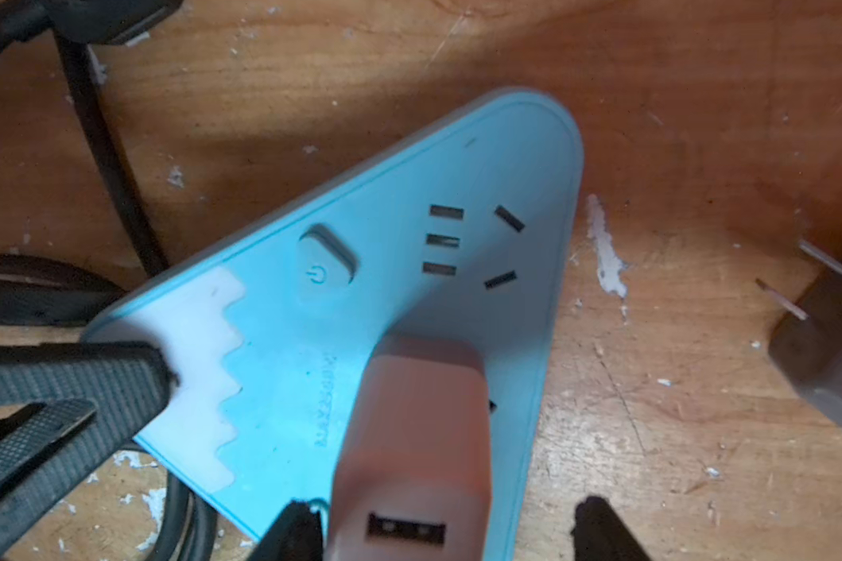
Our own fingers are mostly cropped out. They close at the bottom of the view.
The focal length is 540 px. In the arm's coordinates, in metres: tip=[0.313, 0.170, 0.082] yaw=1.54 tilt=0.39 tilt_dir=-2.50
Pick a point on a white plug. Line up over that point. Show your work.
White plug: pixel (406, 459)
Going straight down, the gripper lands at: (448, 528)
Error right in the image ≈ -0.005 m
Error up in the image ≈ 0.016 m
Image right, in the arm's axes = (cos(yaw), sin(yaw)) = (cos(1.54), sin(1.54)) = (0.031, 1.000)
Image up, in the arm's axes = (-sin(yaw), cos(yaw)) = (-1.000, 0.031)
Move = error right × image right + error up × image up = -0.005 × (0.031, 1.000) + 0.016 × (-1.000, 0.031) = (-0.016, -0.005) m
New position = tip + move = (0.313, 0.170) + (-0.016, -0.005) = (0.297, 0.165) m
Length of the move = √((-0.016)² + (-0.005)²) = 0.017 m
Lined up to begin with (within 0.02 m)? 0.017 < 0.02, so yes
